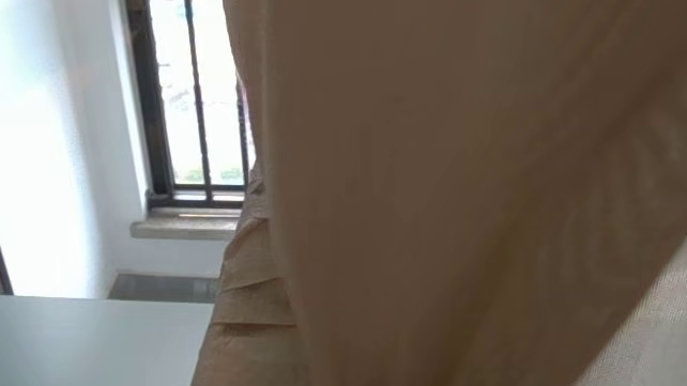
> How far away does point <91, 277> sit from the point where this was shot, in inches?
~70.0in
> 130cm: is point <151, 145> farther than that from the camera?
yes
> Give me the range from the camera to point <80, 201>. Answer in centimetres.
~170.6cm
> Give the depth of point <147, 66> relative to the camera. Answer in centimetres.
~177.3cm
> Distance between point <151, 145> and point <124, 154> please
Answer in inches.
~4.7in
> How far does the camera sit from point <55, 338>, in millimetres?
~330mm
